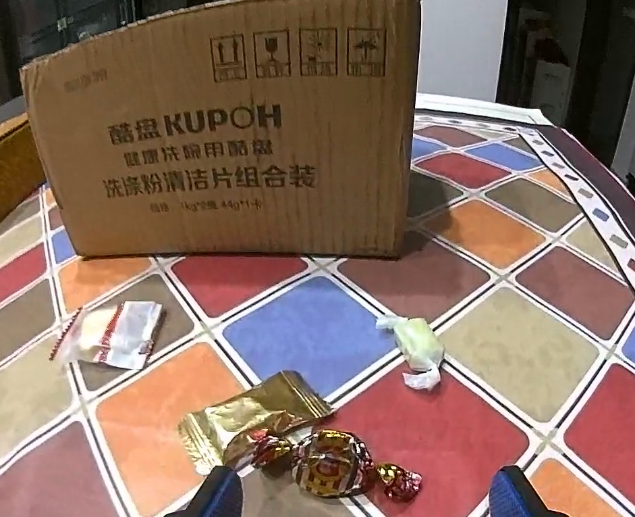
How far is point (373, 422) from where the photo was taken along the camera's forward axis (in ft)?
0.508

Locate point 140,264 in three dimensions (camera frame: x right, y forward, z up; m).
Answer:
(-0.119, 0.263, 0.001)

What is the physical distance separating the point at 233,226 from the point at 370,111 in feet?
0.341

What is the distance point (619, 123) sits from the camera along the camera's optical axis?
207.2 cm

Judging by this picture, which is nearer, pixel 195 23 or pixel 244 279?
pixel 195 23

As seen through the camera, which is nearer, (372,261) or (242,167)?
(242,167)

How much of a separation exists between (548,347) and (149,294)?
8.76 inches

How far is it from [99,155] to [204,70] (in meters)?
0.086

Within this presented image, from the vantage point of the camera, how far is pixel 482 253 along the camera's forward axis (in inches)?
9.76

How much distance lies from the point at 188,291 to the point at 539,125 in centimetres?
52.4

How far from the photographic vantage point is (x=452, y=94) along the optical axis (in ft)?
4.239

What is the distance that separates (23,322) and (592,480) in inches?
13.05

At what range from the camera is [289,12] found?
166mm

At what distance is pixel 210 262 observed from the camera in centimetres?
25.5

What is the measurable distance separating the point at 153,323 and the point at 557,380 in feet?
0.673

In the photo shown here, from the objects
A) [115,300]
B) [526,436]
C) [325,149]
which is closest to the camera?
[526,436]

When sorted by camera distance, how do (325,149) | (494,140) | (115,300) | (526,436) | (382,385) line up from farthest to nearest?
(494,140) > (115,300) > (325,149) > (382,385) > (526,436)

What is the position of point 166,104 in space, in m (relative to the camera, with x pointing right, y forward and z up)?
(-0.079, 0.200, 0.084)

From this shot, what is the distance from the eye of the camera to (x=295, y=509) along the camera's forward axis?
12.7 cm

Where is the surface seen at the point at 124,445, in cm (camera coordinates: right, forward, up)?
(-8.6, 15.2, -7.4)

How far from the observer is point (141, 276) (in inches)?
9.95

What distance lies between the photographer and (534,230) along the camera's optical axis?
0.889ft
